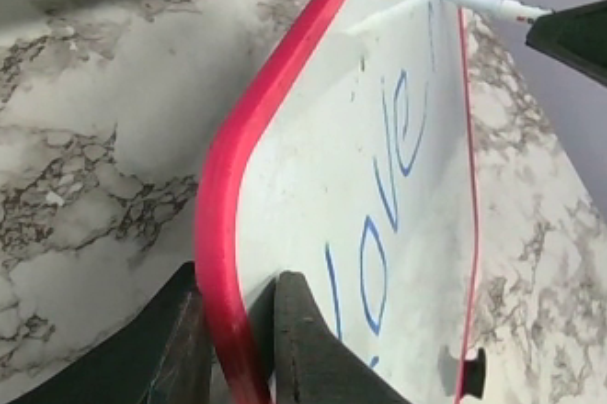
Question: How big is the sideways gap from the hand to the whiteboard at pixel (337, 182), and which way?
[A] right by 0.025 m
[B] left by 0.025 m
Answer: A

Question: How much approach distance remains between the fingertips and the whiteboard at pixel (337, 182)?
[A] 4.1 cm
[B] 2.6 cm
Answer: A

